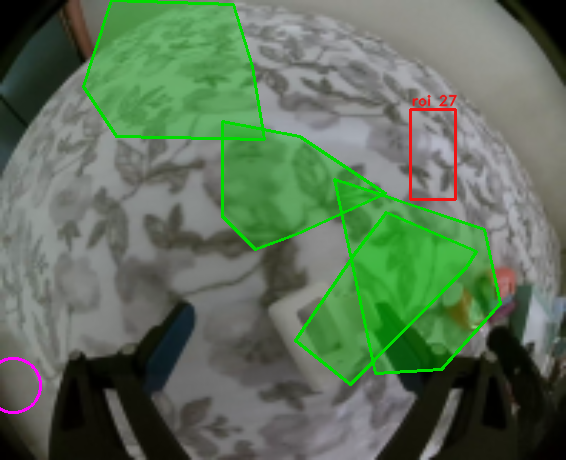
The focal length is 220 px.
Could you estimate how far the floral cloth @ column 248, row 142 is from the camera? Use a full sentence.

From where the picture was taken, the floral cloth @ column 248, row 142 is about 14.6 cm away.

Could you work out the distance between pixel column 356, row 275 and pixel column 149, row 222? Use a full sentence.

The real-world distance between pixel column 356, row 275 and pixel column 149, row 222 is approximately 14.3 cm.

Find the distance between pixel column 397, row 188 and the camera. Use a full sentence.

From where the picture was taken, pixel column 397, row 188 is about 15.2 cm away.

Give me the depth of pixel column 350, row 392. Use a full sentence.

The camera sees pixel column 350, row 392 at a depth of 11.7 cm.

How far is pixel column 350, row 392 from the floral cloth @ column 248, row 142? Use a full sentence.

From pixel column 350, row 392 to the floral cloth @ column 248, row 142 it is 19.1 cm.

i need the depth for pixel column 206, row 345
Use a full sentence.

The distance between the lens and pixel column 206, row 345 is 11.6 cm.

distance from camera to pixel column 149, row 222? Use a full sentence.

Looking through the camera, pixel column 149, row 222 is about 12.8 cm away.

